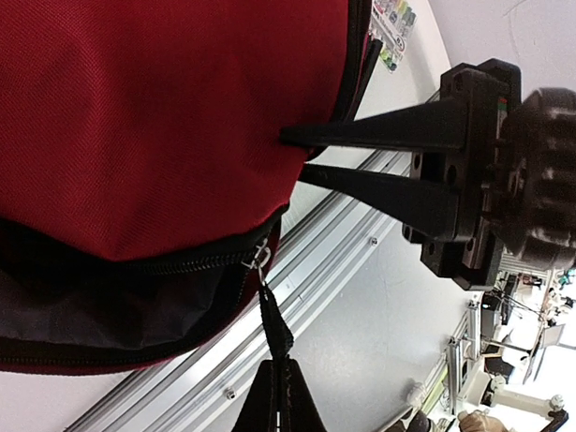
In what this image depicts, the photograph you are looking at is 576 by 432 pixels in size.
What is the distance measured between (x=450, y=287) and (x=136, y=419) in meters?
0.61

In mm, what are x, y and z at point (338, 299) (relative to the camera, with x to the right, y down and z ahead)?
(61, 100, 370)

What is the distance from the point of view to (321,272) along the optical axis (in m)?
0.35

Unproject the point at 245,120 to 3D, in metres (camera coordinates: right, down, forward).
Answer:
(-0.021, -0.048, 0.155)

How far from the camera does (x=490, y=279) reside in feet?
0.39

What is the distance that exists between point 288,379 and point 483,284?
96 mm

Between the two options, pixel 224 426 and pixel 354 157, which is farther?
pixel 354 157

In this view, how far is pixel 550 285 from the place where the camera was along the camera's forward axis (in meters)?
2.05

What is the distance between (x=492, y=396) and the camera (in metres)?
0.73

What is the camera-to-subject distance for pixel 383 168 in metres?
0.40

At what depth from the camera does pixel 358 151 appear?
38.0 cm

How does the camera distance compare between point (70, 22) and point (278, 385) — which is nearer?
point (278, 385)

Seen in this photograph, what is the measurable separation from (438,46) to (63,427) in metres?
0.78

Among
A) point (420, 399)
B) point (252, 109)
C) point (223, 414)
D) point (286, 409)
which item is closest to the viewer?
point (286, 409)

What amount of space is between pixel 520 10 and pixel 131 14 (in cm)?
64.7

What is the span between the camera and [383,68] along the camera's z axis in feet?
1.31

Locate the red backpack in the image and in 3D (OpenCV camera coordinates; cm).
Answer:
[158,111], at (-6.2, -5.0, 13.9)

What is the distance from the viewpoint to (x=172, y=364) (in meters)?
0.25
